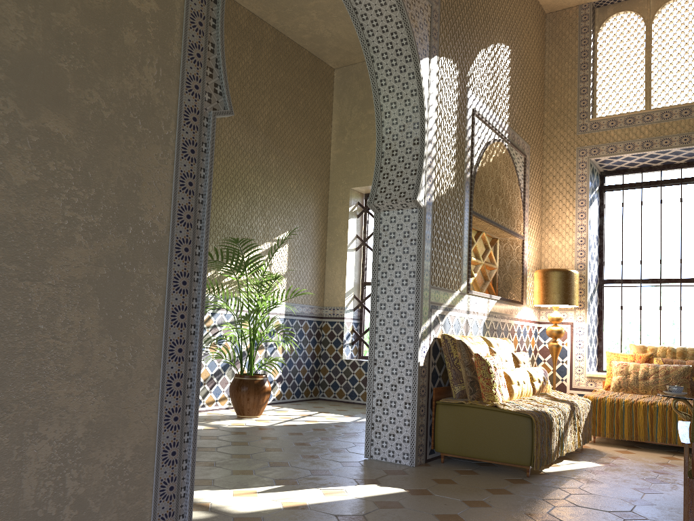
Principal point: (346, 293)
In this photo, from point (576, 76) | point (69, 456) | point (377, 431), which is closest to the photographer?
point (69, 456)

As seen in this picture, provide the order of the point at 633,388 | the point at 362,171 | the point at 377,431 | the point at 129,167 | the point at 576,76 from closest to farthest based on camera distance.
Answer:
the point at 129,167, the point at 377,431, the point at 633,388, the point at 576,76, the point at 362,171

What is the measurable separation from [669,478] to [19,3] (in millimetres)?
7733

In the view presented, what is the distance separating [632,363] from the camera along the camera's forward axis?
9.84 metres

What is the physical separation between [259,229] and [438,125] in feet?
18.3

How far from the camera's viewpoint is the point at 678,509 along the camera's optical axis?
5.69 metres

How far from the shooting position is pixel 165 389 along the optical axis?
4.09 m

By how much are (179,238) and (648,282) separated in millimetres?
9805

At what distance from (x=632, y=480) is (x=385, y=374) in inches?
120

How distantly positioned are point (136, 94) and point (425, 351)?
4634 millimetres

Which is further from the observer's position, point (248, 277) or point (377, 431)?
point (248, 277)

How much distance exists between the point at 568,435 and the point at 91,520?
239 inches

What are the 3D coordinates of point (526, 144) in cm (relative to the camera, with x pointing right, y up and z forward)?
(322, 268, 1074)

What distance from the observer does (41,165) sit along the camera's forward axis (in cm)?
339

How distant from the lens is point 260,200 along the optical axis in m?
12.4

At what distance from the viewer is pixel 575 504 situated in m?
5.73

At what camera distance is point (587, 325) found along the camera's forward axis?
428 inches

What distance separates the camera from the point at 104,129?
372 centimetres

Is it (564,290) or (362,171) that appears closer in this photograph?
(564,290)

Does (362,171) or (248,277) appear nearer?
(248,277)

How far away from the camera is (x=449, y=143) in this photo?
314 inches

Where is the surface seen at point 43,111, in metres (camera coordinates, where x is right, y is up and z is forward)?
(-1.72, 1.03, 3.40)

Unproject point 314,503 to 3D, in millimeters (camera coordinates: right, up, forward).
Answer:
(-294, -1874, 5370)
